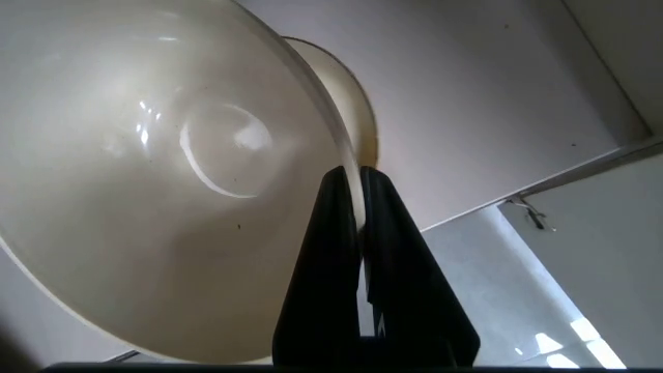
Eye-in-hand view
Prompt: Check which of the point at (485, 257) and the point at (225, 86) is farther from the camera.
Response: point at (485, 257)

Prompt: Check which of the point at (625, 107) and the point at (119, 36) is farther from the camera.
Response: point at (625, 107)

Prompt: Check which of the point at (181, 212) and the point at (457, 27) is farther from the camera.
Response: point at (457, 27)

Prompt: does the camera sit more than 0.2 meters from the point at (513, 300)
Response: Yes

Prompt: Kindly provide the distance between the point at (513, 300) and the point at (625, 107). Answer in m. Roughly is fine. Digits only.
Response: 0.44

